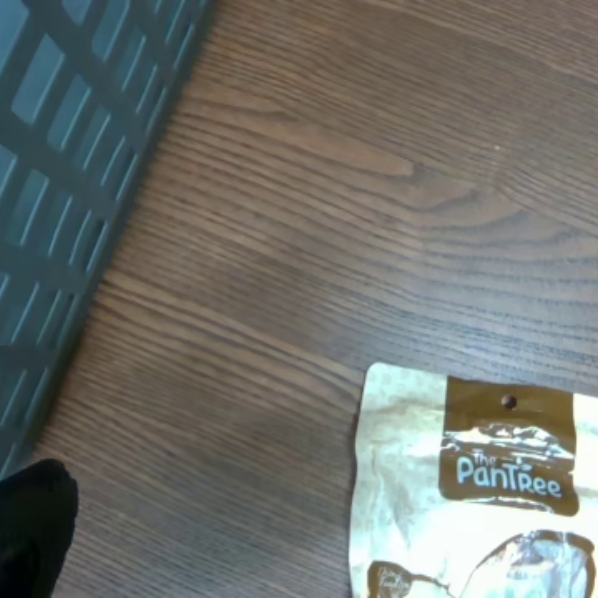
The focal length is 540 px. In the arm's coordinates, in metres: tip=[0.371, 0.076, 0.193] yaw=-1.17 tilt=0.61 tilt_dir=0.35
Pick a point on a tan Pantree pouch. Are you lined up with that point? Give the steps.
Tan Pantree pouch: pixel (504, 482)
Spot straight below the gripper: (334, 417)
Gap right in the picture ~ 0.087 m
Gap up in the picture ~ -0.031 m
Picture right, in the arm's axes = (cos(yaw), sin(yaw)) = (cos(-1.17), sin(-1.17)) = (0.390, -0.921)
Picture up, in the arm's axes = (-sin(yaw), cos(yaw)) = (0.921, 0.390)
Move = gap right * picture right + gap up * picture up = 0.087 * (0.390, -0.921) + (-0.031) * (0.921, 0.390) = (0.005, -0.092) m
New position = tip + move = (0.371, 0.076) + (0.005, -0.092) = (0.376, -0.016) m
Distance to move = sqrt(0.005**2 + (-0.092)**2) = 0.092 m
Lined up (within 0.02 m)? 0.092 >= 0.02, so no
